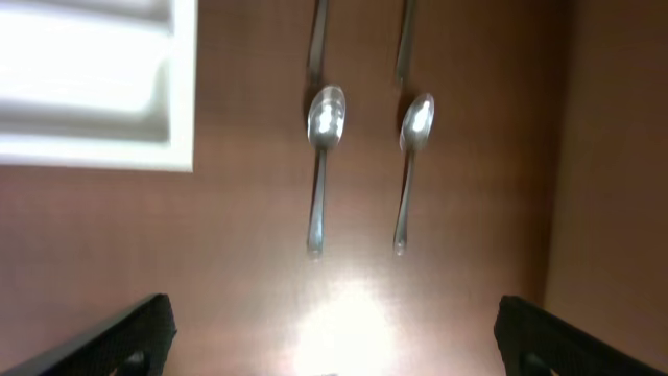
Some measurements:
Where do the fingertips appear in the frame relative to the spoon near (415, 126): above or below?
In the frame, the fingertips are below the spoon near (415, 126).
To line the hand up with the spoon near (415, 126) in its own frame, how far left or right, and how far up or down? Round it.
Move 11 cm to the right and 4 cm down.
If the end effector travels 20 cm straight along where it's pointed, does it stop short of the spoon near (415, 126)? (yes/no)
Yes
